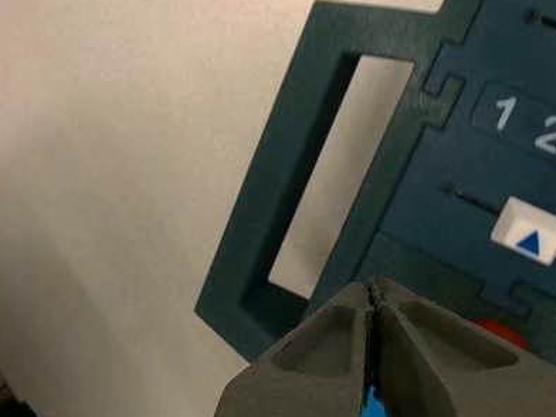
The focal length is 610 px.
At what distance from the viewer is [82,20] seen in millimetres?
316

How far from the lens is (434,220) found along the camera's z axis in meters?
0.185

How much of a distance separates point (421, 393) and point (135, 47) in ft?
0.849

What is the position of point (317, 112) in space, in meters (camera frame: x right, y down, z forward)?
(0.013, -0.031, 0.192)

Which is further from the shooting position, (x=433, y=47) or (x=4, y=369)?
(x=4, y=369)

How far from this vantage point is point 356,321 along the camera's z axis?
0.354 feet

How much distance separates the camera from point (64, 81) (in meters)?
0.327

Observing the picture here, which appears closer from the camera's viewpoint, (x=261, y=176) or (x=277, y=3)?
(x=261, y=176)

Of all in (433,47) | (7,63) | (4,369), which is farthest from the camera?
(4,369)

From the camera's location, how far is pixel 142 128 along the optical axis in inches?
12.47

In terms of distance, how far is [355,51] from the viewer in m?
0.184

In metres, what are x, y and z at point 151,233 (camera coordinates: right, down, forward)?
(-0.066, 0.013, 0.327)

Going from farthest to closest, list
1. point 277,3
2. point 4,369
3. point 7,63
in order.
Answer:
point 4,369 → point 7,63 → point 277,3

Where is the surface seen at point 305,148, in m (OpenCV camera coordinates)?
(0.010, -0.020, 0.199)

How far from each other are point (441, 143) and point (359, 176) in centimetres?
10.2

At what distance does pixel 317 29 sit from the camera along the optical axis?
186 millimetres

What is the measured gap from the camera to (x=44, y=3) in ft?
1.056

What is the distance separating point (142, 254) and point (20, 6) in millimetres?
146

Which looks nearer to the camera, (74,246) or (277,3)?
(277,3)

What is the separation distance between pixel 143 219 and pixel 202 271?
0.042 metres

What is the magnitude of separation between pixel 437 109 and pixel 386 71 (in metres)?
0.095

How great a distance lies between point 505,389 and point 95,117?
0.933 ft

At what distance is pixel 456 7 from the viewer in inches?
6.71
